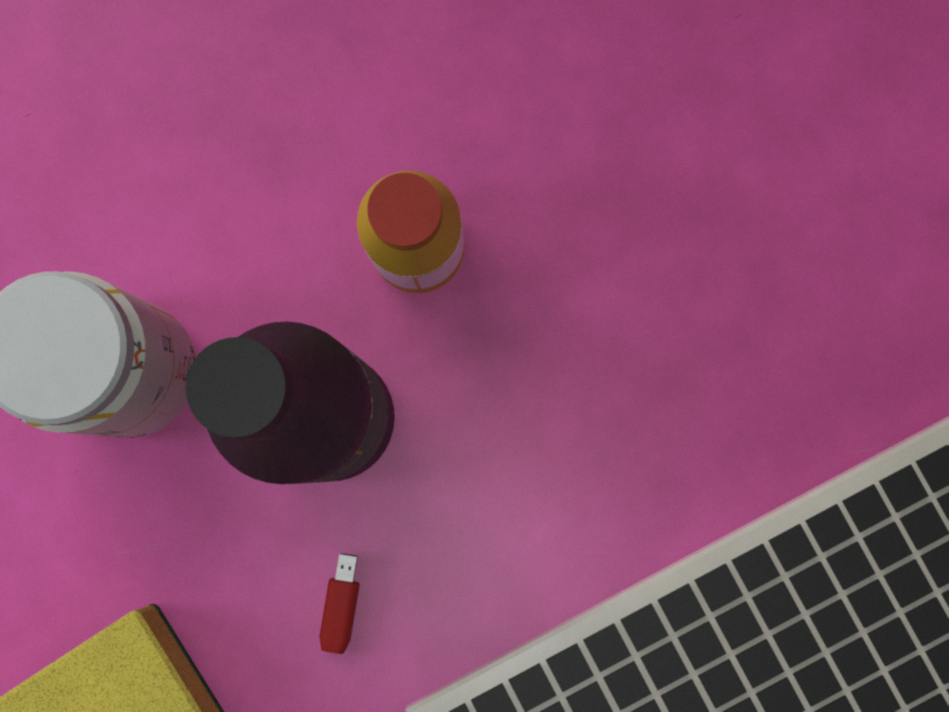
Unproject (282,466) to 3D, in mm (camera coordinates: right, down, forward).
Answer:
(-68, 39, 480)

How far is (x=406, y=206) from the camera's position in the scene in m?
0.551

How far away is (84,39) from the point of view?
65.5cm

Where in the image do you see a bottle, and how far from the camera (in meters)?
(290, 404), 0.422 meters

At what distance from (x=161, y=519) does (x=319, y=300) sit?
0.414ft

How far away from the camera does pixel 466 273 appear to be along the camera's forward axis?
25.28 inches

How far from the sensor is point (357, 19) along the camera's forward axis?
0.653m

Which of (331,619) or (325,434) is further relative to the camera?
(331,619)

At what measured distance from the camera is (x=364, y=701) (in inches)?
24.65

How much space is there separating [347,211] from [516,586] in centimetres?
19.3

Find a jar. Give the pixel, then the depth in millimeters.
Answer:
(89, 357), 522 millimeters

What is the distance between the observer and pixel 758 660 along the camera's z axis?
60.8cm

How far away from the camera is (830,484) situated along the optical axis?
618 millimetres

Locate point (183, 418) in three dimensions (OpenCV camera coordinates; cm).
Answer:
(-13.6, 3.0, 63.9)

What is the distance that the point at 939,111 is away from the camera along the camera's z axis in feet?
2.114

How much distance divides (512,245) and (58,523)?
24.9 cm

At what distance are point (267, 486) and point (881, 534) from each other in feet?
0.923

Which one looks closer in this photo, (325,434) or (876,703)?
(325,434)

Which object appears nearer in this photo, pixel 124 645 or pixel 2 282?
pixel 124 645
